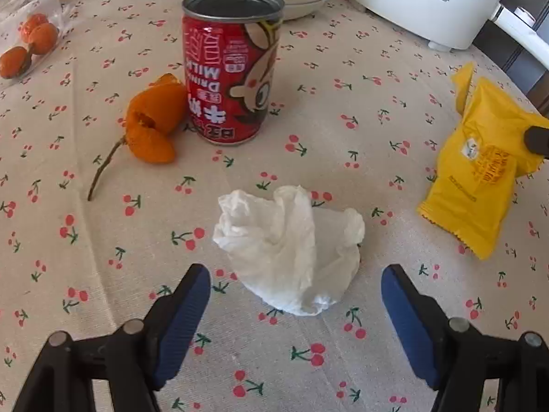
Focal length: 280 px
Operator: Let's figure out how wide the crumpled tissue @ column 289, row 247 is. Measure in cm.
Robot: A grasp on the crumpled tissue @ column 289, row 247 requires a jaw opening of about 7.5 cm.
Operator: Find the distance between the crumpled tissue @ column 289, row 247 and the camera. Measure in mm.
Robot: The distance between the lens and the crumpled tissue @ column 289, row 247 is 129 mm.
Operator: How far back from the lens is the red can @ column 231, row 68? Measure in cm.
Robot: The red can @ column 231, row 68 has a depth from the camera of 12.1 cm.
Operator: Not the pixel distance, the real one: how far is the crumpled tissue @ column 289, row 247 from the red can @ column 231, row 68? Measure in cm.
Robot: Going straight from the crumpled tissue @ column 289, row 247 to the red can @ column 231, row 68 covers 8.8 cm.
